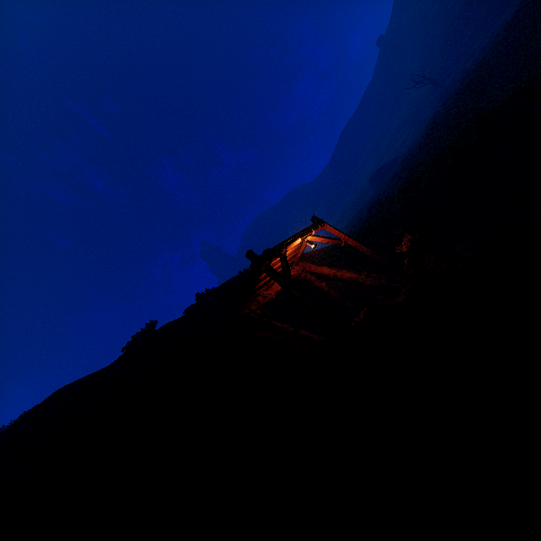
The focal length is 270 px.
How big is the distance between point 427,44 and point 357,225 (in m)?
48.8

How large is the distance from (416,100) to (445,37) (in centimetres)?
1225

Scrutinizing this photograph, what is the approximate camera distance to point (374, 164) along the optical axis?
7194 centimetres

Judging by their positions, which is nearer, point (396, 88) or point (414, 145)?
point (414, 145)

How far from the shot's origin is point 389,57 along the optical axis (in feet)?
244

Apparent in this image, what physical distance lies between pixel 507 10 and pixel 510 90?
30878 mm

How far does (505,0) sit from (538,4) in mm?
25294

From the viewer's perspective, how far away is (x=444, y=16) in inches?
1937

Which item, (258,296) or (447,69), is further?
(447,69)

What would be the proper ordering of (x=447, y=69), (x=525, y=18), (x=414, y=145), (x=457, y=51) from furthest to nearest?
(x=447, y=69), (x=457, y=51), (x=414, y=145), (x=525, y=18)

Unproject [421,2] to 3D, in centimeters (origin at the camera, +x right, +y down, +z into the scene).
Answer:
(3253, -5786, 5831)

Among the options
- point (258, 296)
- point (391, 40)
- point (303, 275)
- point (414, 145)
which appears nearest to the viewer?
point (258, 296)

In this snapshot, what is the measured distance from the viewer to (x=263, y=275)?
32.3 feet

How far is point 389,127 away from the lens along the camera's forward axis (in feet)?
248

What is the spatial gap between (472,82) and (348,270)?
914 inches

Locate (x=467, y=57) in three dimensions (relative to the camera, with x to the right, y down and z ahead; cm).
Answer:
(3005, -3250, 4119)

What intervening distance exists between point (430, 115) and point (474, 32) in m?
11.8

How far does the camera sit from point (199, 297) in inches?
627

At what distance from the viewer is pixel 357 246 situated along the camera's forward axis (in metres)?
11.3

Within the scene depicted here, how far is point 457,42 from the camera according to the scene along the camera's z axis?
44688 mm

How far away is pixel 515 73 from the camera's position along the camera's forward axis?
17531mm

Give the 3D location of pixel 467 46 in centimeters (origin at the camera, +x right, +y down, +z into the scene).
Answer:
(3131, -3562, 4309)

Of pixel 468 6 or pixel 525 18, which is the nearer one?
pixel 525 18
